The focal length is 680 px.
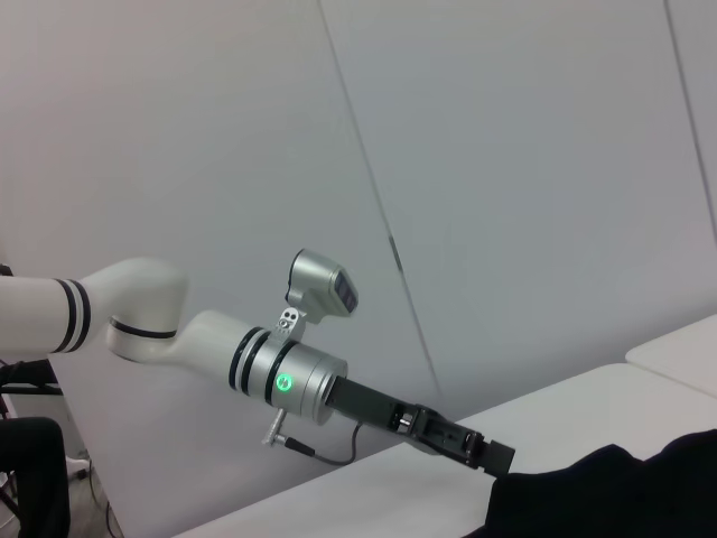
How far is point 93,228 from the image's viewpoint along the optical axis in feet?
2.512

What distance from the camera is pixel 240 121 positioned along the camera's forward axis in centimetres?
77.1

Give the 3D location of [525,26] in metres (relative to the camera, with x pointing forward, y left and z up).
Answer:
(0.793, -0.187, 0.284)

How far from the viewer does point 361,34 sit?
0.772 m

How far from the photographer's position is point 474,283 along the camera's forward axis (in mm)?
845

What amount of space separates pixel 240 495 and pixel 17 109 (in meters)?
0.512

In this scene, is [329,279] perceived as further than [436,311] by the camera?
No

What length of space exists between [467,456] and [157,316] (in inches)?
10.99

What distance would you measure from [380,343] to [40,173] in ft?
1.416

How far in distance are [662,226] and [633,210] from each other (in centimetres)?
4.5

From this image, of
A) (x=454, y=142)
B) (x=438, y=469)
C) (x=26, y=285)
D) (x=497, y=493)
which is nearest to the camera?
(x=26, y=285)

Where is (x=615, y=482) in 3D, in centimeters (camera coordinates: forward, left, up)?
(55.7, -20.4, -17.2)

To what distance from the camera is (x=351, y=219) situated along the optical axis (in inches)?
31.95

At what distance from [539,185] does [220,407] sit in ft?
1.553

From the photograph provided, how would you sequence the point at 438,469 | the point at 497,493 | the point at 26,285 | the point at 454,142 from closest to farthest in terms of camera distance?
the point at 26,285 < the point at 497,493 < the point at 438,469 < the point at 454,142

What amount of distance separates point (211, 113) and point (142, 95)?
0.074 meters

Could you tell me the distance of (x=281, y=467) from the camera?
84.8 cm

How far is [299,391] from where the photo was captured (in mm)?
551

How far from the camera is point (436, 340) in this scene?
0.853 m

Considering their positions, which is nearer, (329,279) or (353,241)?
(329,279)

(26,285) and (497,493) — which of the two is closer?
(26,285)

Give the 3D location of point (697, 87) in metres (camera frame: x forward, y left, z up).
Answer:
(0.833, -0.404, 0.223)

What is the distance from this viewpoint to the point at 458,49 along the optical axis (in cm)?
78.9
